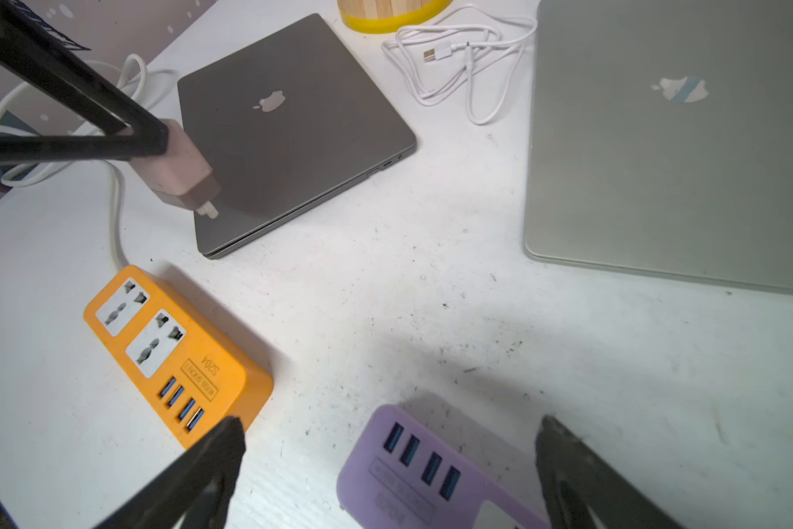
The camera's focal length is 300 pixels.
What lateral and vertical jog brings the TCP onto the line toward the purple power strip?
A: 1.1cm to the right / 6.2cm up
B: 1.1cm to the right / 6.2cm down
B
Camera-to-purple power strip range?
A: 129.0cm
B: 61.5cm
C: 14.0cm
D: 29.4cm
C
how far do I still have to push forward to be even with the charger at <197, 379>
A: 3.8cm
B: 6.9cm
B
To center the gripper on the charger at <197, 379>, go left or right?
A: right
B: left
B
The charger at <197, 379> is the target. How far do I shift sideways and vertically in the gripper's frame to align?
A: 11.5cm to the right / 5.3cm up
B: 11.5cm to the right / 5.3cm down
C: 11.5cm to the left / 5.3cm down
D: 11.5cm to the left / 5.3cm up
C
